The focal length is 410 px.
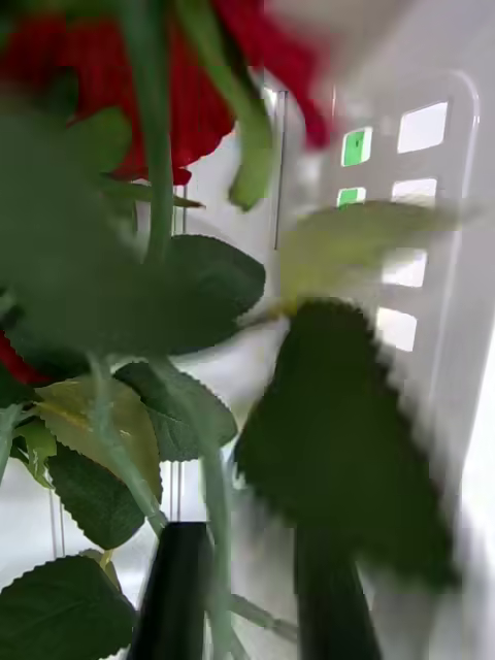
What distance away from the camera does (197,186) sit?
0.189m

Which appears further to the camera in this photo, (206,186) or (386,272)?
(206,186)

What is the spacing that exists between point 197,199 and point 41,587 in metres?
0.160

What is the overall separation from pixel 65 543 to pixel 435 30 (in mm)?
279

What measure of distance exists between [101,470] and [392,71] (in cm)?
19.3

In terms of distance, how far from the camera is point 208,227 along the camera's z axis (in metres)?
0.196

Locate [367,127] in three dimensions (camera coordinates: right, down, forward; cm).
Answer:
(5.6, -9.1, 17.9)

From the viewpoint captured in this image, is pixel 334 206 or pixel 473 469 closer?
pixel 473 469

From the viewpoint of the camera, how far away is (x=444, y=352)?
14.0 centimetres

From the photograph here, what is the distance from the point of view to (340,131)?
0.645 feet

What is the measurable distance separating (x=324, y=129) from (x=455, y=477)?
6.55 inches

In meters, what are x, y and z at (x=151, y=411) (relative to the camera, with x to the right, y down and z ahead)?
(-0.031, 0.028, 0.140)

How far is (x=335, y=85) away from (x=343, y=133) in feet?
0.079

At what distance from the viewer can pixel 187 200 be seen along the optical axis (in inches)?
7.38

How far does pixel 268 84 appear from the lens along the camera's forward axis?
0.619 feet

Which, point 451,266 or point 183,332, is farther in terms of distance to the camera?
point 451,266

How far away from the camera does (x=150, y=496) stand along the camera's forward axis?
13.8cm

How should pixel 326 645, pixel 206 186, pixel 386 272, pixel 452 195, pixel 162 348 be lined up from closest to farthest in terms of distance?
pixel 326 645 → pixel 162 348 → pixel 452 195 → pixel 386 272 → pixel 206 186

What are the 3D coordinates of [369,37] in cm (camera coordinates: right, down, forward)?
(5.4, -12.5, 17.1)

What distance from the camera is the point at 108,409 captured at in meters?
0.127

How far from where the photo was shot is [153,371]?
0.137 m

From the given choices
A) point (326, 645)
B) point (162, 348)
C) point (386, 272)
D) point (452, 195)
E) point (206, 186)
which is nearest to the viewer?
point (326, 645)

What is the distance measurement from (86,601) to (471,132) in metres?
0.189
